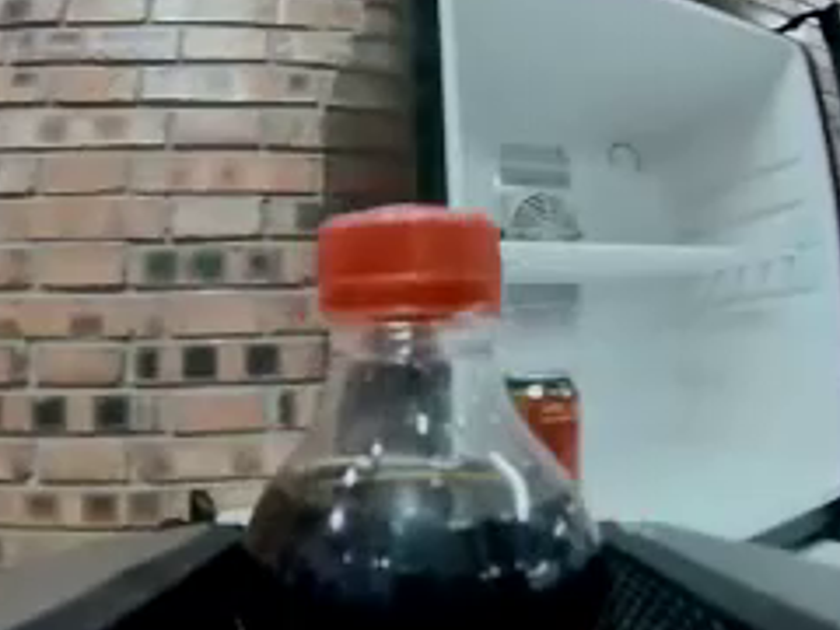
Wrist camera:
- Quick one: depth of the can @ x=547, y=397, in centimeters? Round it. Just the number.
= 36
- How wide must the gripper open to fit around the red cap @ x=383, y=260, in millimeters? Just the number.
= 18
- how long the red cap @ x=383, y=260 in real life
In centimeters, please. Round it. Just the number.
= 3
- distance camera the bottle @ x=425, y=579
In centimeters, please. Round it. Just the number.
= 8
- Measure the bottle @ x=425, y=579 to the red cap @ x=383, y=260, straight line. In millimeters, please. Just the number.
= 52
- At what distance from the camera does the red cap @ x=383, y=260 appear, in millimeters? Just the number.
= 89
